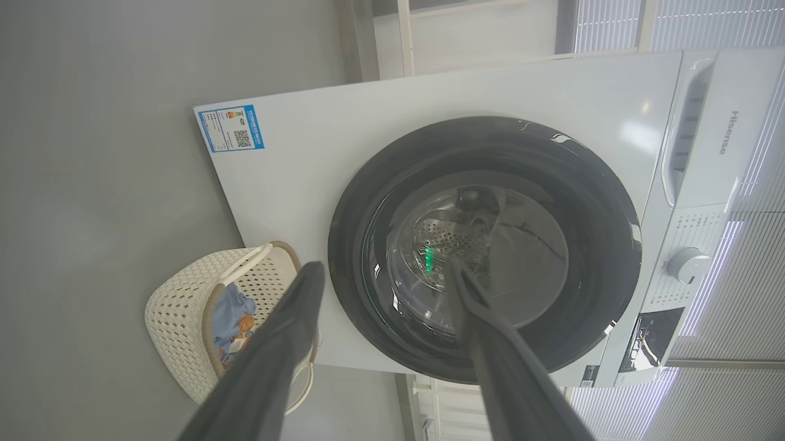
Would a ruler show the control dial as wider than 10 cm? Answer: no
What distance separates the control dial from the camera? Answer: approx. 44.2 cm
